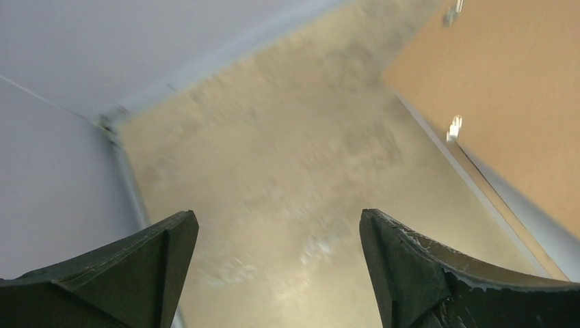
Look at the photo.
Query: Which is closer to the camera if you compare point (212, 217) and point (130, 251)?
Options: point (130, 251) | point (212, 217)
Result: point (130, 251)
Query: What's the additional depth of point (46, 253) compared with point (504, 32)?
Options: 2.1 centimetres | 4.2 centimetres
Result: 4.2 centimetres
Query: What's the range from the camera to point (68, 50)?
Options: 76.8 centimetres | 39.8 centimetres
Result: 39.8 centimetres
Query: Depth to point (296, 315), please.
Options: 25.9 centimetres | 17.2 centimetres | 38.9 centimetres
Result: 38.9 centimetres
